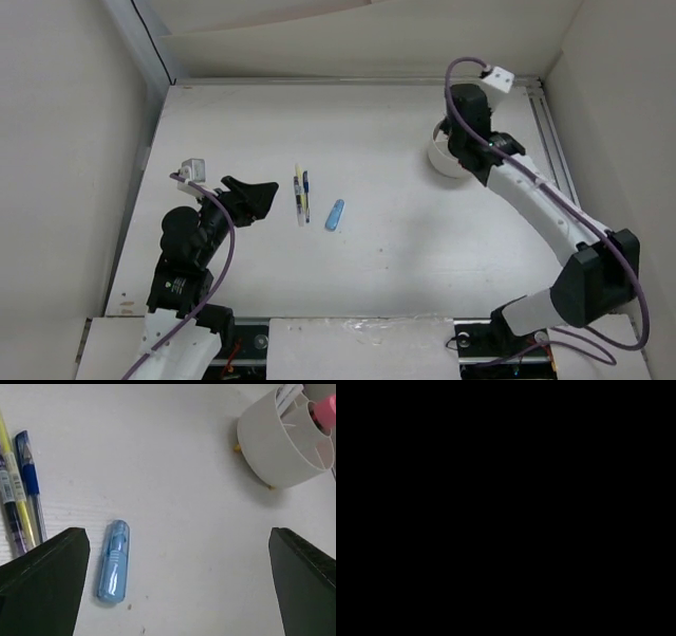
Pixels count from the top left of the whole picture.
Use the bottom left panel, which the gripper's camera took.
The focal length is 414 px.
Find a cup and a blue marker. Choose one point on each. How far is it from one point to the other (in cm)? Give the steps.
Cup: at (280, 442), depth ≈ 57.8 cm
Blue marker: at (114, 561), depth ≈ 39.4 cm
Gap across the image ≈ 23.9 cm
Depth gap = 57.8 - 39.4 = 18.4 cm
Total distance = √(gap across the image² + depth gap²) = √(23.9² + 18.4²) = 30.2 cm
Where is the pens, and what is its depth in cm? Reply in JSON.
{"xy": [17, 490], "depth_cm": 35.7}
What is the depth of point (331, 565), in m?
0.103
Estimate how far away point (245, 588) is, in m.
0.527
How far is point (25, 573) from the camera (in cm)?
9.9
